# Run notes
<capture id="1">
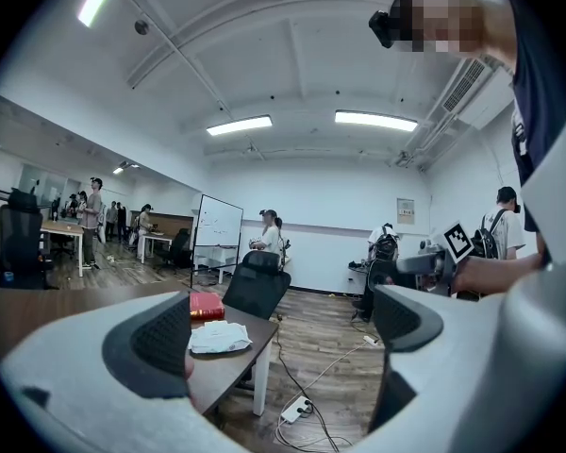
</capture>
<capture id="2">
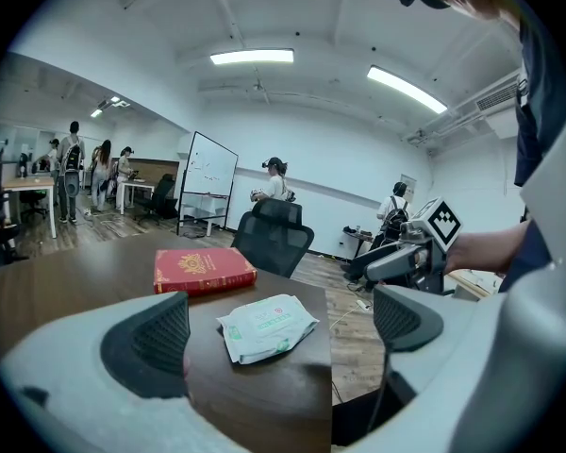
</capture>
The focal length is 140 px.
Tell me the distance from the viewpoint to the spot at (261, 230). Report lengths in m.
Approximately 0.96m
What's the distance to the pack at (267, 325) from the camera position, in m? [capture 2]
Approximately 0.25m
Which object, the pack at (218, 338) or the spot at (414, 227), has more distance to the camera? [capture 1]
The spot at (414, 227)
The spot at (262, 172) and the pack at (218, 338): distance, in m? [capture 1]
Approximately 3.60m
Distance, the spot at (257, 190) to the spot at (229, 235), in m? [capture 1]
Approximately 1.31m
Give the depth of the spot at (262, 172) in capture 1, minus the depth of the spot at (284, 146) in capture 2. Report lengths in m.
0.75m
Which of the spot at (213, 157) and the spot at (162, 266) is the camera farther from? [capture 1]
The spot at (213, 157)
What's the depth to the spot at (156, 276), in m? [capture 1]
Approximately 2.35m
